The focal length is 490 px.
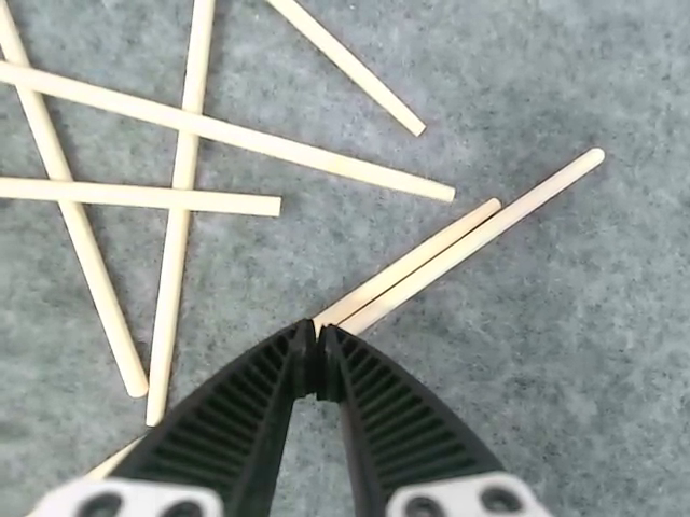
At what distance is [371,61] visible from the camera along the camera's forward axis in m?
0.161

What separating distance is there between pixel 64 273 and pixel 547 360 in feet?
0.488

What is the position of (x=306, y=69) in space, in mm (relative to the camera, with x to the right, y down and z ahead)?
(-11, -59, 158)

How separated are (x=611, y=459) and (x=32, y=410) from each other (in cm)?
17.4

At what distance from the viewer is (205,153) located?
0.492 ft

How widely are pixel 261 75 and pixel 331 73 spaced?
0.022 m

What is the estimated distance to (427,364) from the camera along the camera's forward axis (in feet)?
0.498

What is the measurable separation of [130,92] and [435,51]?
98 millimetres

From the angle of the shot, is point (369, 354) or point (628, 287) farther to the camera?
point (628, 287)

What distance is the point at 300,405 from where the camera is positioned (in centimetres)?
14.6

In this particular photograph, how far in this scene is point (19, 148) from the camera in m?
0.144

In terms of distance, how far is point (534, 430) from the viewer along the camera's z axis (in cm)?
15.3

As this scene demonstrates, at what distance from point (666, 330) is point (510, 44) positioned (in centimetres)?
10.9

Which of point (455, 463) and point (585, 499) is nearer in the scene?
point (455, 463)

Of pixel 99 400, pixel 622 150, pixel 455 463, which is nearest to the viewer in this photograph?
pixel 455 463

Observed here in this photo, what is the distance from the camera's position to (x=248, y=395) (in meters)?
0.101

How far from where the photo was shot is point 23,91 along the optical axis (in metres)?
0.143

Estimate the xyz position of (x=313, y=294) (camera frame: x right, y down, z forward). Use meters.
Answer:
(-0.008, 0.013, 0.150)

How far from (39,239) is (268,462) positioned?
99mm

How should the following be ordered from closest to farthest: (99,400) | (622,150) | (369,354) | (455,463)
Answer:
(455,463)
(369,354)
(99,400)
(622,150)

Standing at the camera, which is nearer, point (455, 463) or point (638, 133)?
point (455, 463)

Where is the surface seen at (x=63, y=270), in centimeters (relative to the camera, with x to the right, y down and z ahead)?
(-8.0, 0.5, 14.1)

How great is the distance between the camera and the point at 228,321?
145mm
